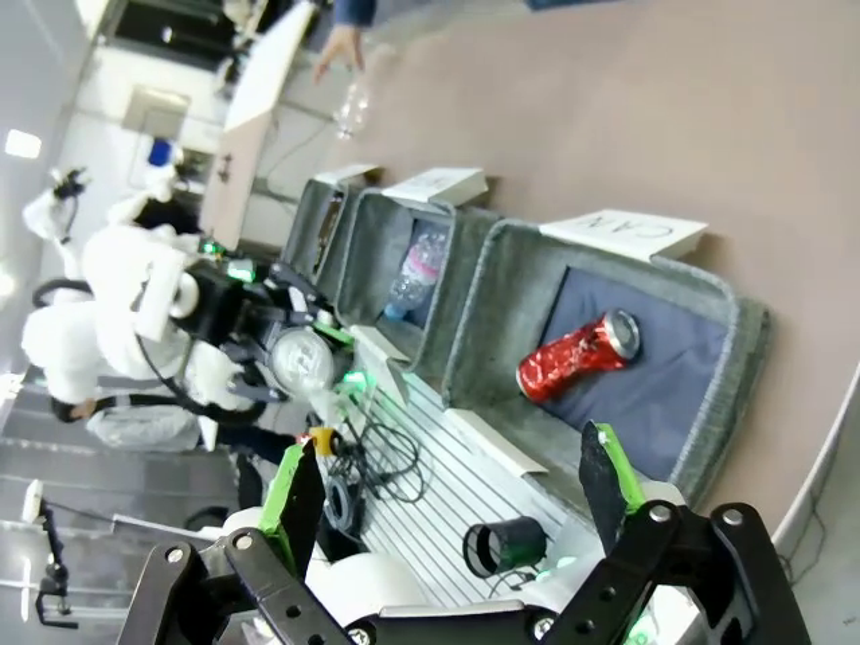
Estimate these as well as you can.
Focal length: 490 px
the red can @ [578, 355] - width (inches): 1.8
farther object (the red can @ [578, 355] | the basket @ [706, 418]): red can
